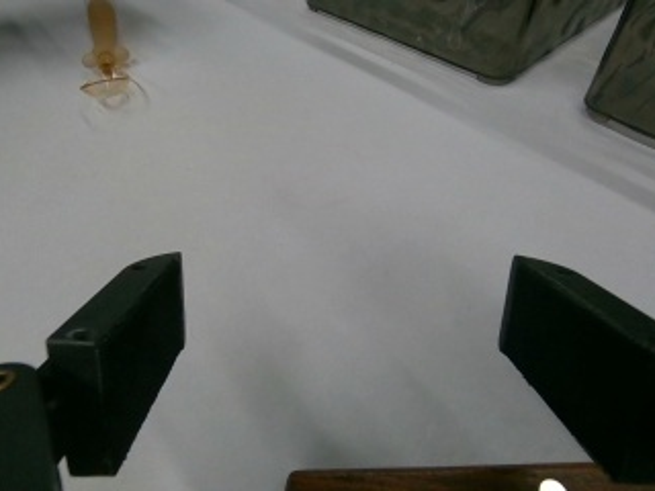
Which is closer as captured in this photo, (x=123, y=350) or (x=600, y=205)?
(x=123, y=350)

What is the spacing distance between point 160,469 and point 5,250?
0.400ft

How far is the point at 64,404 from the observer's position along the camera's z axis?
0.06 m

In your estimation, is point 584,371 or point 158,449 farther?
point 158,449

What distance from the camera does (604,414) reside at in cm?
7.2

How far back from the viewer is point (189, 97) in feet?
0.77

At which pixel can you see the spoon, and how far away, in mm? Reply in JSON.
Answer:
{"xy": [109, 62], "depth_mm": 256}

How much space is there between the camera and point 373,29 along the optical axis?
0.825ft

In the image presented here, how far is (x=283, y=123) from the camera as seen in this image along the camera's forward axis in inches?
8.33

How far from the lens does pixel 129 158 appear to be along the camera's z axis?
0.678 feet

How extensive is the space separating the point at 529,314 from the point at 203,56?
241mm

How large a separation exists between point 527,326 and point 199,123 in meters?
0.18

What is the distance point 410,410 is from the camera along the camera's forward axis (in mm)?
124

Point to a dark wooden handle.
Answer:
[447,481]

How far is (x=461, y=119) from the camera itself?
0.20m

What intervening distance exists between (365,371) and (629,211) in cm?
11.0

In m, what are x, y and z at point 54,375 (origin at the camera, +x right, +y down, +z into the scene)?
(-0.039, 0.019, 0.061)

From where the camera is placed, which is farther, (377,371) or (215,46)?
(215,46)

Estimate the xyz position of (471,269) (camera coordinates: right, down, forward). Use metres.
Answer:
(0.047, 0.008, 0.151)
